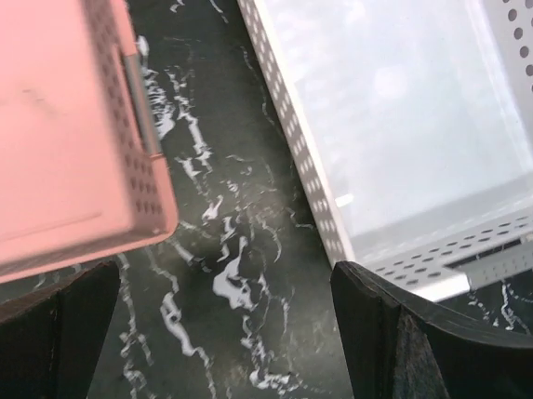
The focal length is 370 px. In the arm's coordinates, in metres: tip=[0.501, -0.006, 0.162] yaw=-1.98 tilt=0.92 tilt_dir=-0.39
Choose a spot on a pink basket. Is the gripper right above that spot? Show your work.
Pink basket: pixel (59, 181)
Going straight down, the gripper lands at: (233, 255)
Gap right in the image: about -0.097 m
Gap up in the image: about 0.044 m
Image right, in the arm's axes = (cos(yaw), sin(yaw)) = (cos(-1.98), sin(-1.98)) = (-0.398, -0.917)
Image up, in the arm's axes = (-sin(yaw), cos(yaw)) = (0.917, -0.398)
Move = gap right * image right + gap up * image up = -0.097 * (-0.398, -0.917) + 0.044 * (0.917, -0.398) = (0.079, 0.071) m
Target = tip + move = (0.501, -0.006) + (0.079, 0.071) = (0.580, 0.065) m
Distance to move = sqrt(0.079^2 + 0.071^2) = 0.106 m
Lined up (within 0.02 m)? 0.106 >= 0.02, so no
